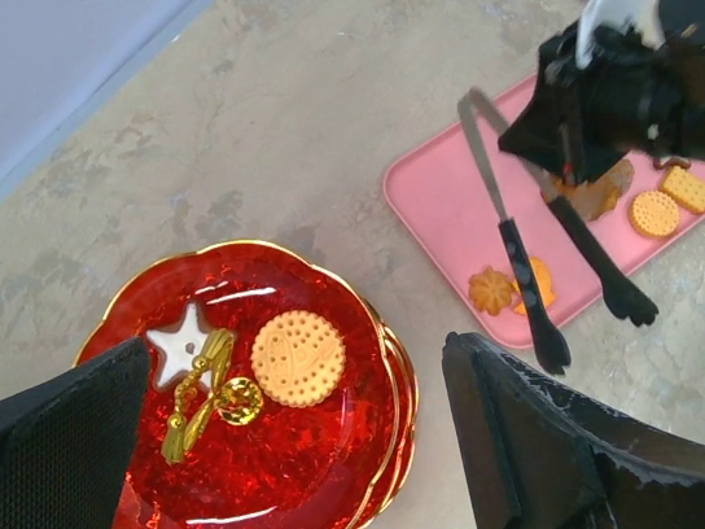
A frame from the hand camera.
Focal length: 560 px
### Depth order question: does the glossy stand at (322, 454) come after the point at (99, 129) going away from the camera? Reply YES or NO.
NO

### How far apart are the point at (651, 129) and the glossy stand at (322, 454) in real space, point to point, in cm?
about 26.3 centimeters

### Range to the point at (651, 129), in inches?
about 13.0 inches

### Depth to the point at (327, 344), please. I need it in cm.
about 28.4 centimeters

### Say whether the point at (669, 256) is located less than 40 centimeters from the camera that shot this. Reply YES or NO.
NO

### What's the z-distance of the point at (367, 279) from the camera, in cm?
about 53.8 centimeters

